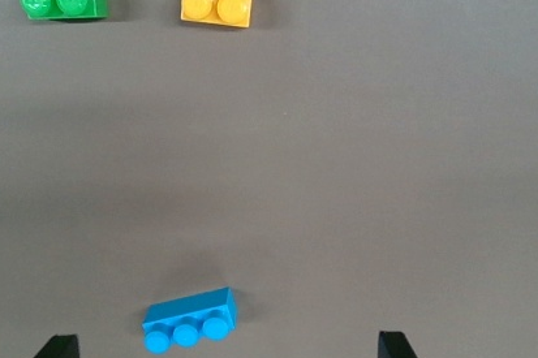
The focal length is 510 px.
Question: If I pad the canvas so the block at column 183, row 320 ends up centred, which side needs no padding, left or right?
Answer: Right.

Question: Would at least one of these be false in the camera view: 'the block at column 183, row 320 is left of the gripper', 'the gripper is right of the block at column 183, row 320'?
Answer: No.

